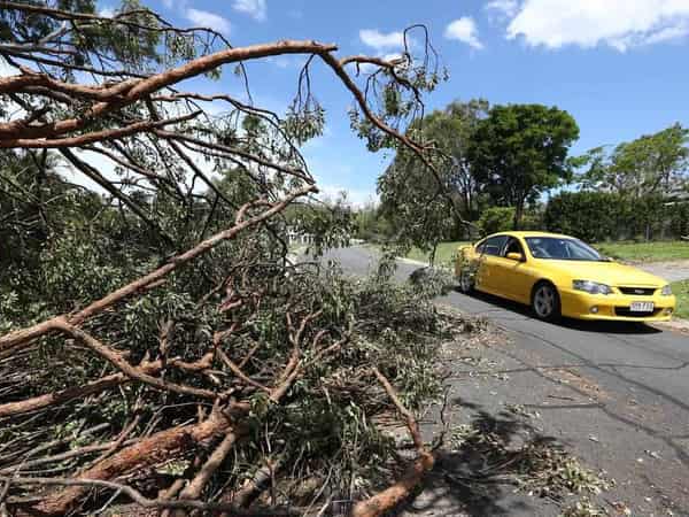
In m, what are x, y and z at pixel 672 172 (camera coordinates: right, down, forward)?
(20.10, -5.25, 26.38)

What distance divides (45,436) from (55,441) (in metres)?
0.29

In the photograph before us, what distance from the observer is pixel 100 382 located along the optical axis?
2530mm

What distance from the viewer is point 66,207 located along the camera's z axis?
156 inches

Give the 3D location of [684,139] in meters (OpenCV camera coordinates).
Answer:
(19.89, -6.95, 25.14)

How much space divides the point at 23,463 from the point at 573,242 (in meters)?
8.00

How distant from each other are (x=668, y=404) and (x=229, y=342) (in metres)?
3.64

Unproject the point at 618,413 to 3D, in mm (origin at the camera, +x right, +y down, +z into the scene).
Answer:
(2175, 1226, 3415)

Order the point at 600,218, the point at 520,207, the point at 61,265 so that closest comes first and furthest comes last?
the point at 61,265 → the point at 600,218 → the point at 520,207

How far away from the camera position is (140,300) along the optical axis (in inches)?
107

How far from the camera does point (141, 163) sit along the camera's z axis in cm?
460

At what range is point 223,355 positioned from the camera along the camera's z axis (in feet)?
9.25

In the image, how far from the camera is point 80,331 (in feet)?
7.19

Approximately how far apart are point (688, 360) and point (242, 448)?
5.01 metres

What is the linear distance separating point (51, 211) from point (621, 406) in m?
5.24

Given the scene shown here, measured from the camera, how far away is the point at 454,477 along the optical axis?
2.52 meters

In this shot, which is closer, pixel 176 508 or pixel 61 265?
pixel 176 508

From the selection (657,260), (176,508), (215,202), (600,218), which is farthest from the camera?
(600,218)

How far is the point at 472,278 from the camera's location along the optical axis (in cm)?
519

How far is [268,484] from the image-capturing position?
2384mm

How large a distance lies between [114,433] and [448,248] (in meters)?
14.5

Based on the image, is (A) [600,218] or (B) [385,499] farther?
(A) [600,218]
